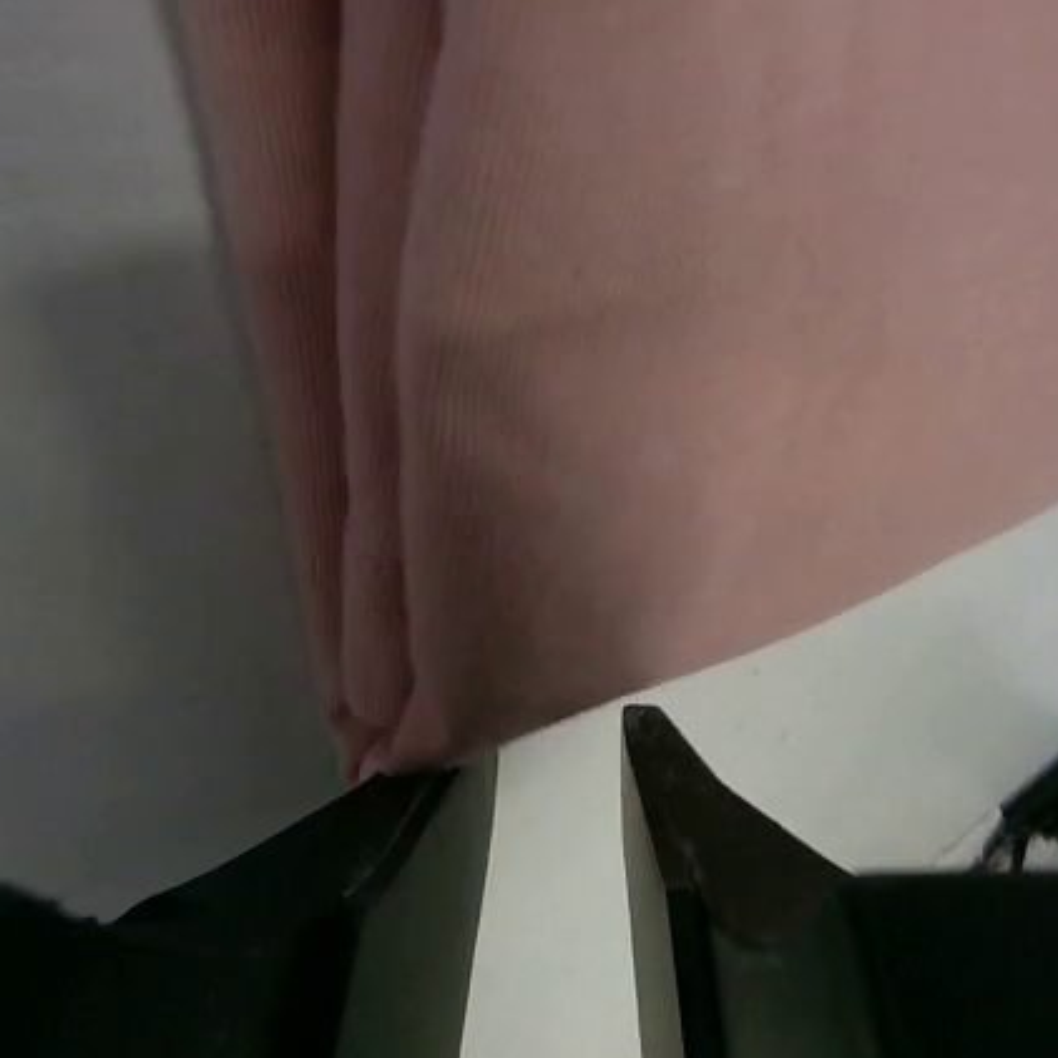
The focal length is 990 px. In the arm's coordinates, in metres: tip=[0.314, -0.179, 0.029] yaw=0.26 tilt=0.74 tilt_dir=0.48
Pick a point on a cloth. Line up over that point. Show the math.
Cloth: at (677, 317)
Going straight down, the gripper lands at: (517, 690)
Offset right in the image ≈ 0.014 m
Offset up in the image ≈ 0.064 m
Image right, in the arm's axes = (cos(yaw), sin(yaw)) = (cos(0.26), sin(0.26)) = (0.966, 0.257)
Image up, in the arm's axes = (-sin(yaw), cos(yaw)) = (-0.257, 0.966)
Move = offset right × image right + offset up × image up = 0.014 × (0.966, 0.257) + 0.064 × (-0.257, 0.966) = (-0.003, 0.065) m
Target = tip + move = (0.314, -0.179) + (-0.003, 0.065) = (0.311, -0.114) m
Length of the move = √((-0.003)² + 0.065²) = 0.065 m
Lined up to begin with (within 0.02 m)? 0.065 ≥ 0.02, so no
